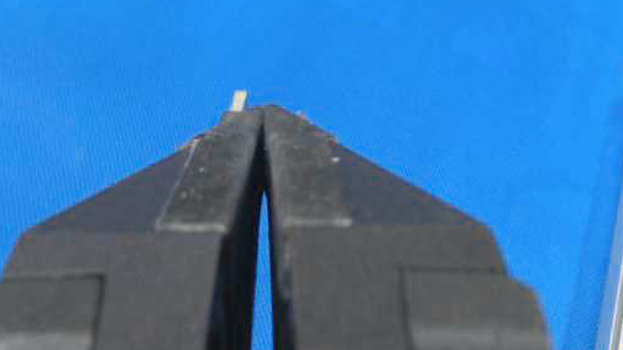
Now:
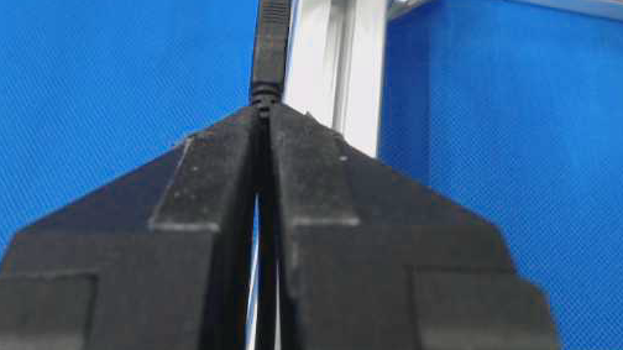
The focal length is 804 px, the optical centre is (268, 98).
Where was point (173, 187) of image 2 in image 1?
on the gripper
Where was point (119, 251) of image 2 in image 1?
on the gripper
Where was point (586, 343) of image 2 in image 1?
out of view
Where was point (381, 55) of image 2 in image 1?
out of view
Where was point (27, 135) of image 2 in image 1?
hidden
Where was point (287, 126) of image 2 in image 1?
on the gripper
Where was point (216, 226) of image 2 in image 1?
on the gripper
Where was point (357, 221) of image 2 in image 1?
on the gripper
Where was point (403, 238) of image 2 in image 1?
on the gripper
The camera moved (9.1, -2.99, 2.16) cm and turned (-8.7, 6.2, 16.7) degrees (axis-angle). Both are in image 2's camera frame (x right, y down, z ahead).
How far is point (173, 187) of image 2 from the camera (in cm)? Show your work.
Match in image 1: it moves with the camera, so can't triangulate
Estimated depth ≈ 10.8 cm
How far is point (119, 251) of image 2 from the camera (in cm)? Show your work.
Match in image 1: it moves with the camera, so can't triangulate
Estimated depth ≈ 8.8 cm
